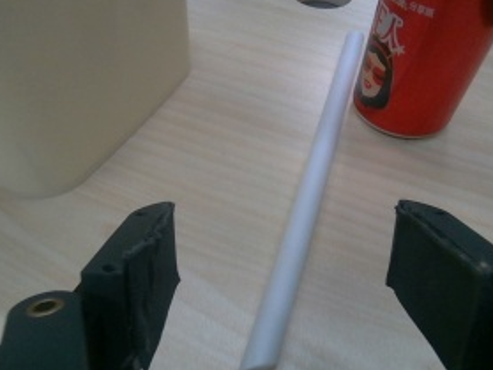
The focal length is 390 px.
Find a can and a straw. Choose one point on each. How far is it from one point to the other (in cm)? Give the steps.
Can: pixel (428, 55), depth ≈ 17.2 cm
Straw: pixel (308, 208), depth ≈ 18.4 cm
Gap in the image plane ≈ 8.7 cm
Depth gap = 18.4 - 17.2 = 1.2 cm
Total distance = sqrt(gap in the image plane^2 + depth gap^2) = sqrt(8.7^2 + 1.2^2) = 8.8 cm
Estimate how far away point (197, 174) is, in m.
0.20
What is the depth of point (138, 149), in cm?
20.8
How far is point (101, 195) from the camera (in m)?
0.19
